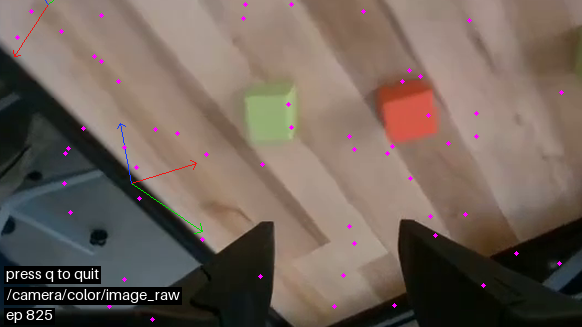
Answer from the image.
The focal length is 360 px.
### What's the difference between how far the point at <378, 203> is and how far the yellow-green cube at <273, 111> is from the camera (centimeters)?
5.8 cm

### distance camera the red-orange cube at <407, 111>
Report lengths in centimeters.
21.4 cm

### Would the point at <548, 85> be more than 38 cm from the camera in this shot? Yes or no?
no

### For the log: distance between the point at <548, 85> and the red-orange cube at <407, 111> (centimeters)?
10.1 cm

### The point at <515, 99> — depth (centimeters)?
23.3 cm

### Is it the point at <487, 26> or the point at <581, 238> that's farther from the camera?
the point at <581, 238>

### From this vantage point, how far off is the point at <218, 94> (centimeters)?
25.4 cm

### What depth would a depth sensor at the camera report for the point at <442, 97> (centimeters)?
23.8 cm

